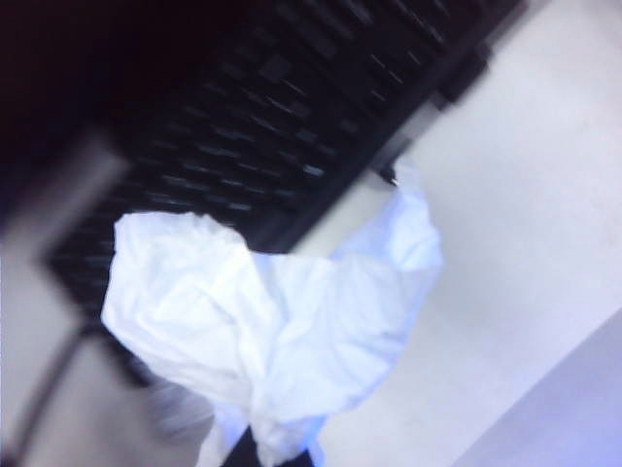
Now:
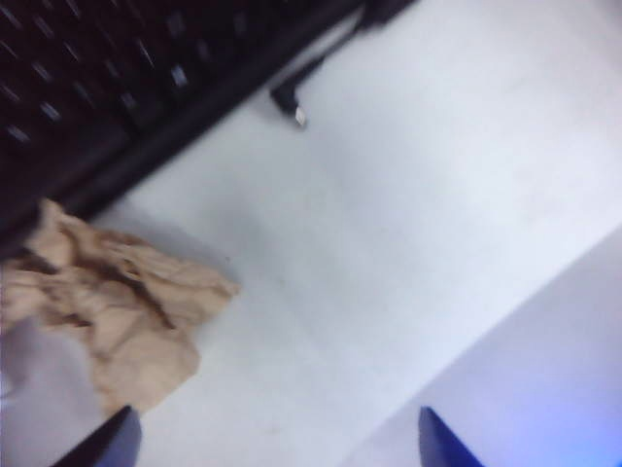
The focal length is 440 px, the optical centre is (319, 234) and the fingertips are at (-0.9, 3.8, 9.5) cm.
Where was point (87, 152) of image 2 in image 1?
[261, 228]
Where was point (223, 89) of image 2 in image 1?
[341, 173]
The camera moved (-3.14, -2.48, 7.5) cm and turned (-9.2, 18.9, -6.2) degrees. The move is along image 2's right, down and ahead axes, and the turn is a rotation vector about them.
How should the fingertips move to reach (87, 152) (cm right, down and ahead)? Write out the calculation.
In image 1: (261, 228)
Lens distortion: small, but there's too little parallax to triangulate reliably
Depth by eye: about 22.0 cm
Right of the camera = (x - centre x) * depth / focal length = (87 - 319) * 22.0 / 440 = -11.6 cm
Down from the camera = (y - centre y) * depth / focal length = (152 - 234) * 22.0 / 440 = -4.1 cm
From the fingertips = (right, down, depth) - fingertips = (-11.6, -4.1, 22.0) - (-0.9, 3.8, 9.5) = (-10.7, -7.9, 12.5) cm
Between the fingers? no
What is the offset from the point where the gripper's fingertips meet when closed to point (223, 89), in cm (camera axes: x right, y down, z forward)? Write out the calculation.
In image 1: (341, 173)
Lens distortion: small
With the camera's turn undone = (341, 173) rotated by (9.2, -18.9, 6.2) degrees = (202, 89)
Shift in x = 202 - 223 = -21 px
Pixels from centre = 202 - 319 = -117 px
Depth = (focal length * move right - pixels from centre * move ahead) / shift = (440 * (-3.14) - (-117) * 7.5) / (-21) = (-1381.6 - (-877.5)) / (-21) = -504.1 / (-21) = 24.0 cm
Right of the camera = (x - centre x) * depth / focal length = (223 - 319) * 24.0 / 440 = -5.2 cm
Down from the camera = (y - centre y) * depth / focal length = (89 - 234) * 24.0 / 440 = -7.9 cm
From the fingertips = (right, down, depth) - fingertips = (-5.2, -7.9, 24.0) - (-0.9, 3.8, 9.5) = (-4.3, -11.7, 14.5) cm
Between the fingers? no
